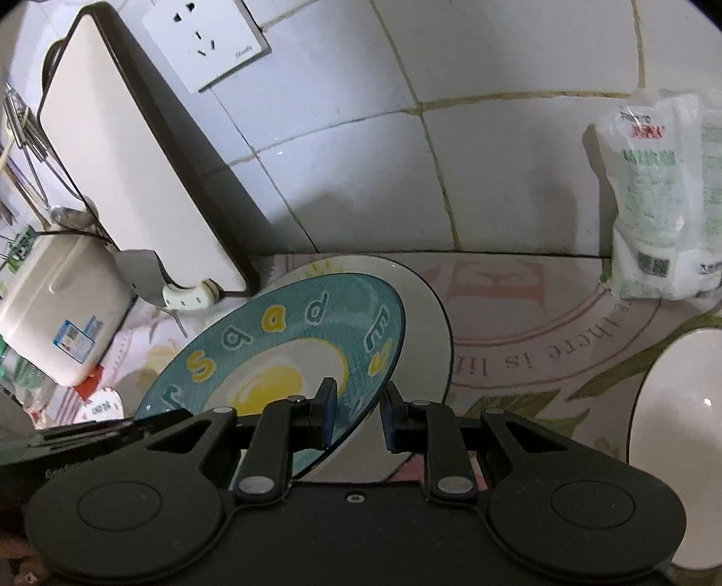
Q: Estimate depth: the surface at (418, 89).
A: 8.2 centimeters
B: 17.8 centimeters
C: 38.5 centimeters
A: B
Q: Say the depth of the surface at (139, 249).
A: 96.4 centimeters
B: 39.7 centimeters
C: 150.2 centimeters
D: 61.9 centimeters
A: B
Q: How much farther away does the surface at (173, 306) sit than the surface at (200, 227)?
A: 5.0 centimeters
B: 10.7 centimeters
A: B
Q: Estimate the camera's range to the surface at (173, 485).
A: 8.9 centimeters
B: 25.9 centimeters
C: 5.2 centimeters
D: 15.2 centimeters
A: C
Q: I'd like the distance from the camera to the surface at (483, 124).
A: 18.2 centimeters
B: 5.3 centimeters
C: 9.8 centimeters
A: A
Q: Report the point-to-point distance between the surface at (617, 262) and the surface at (418, 89).
A: 11.8 centimeters
B: 17.4 centimeters
A: B
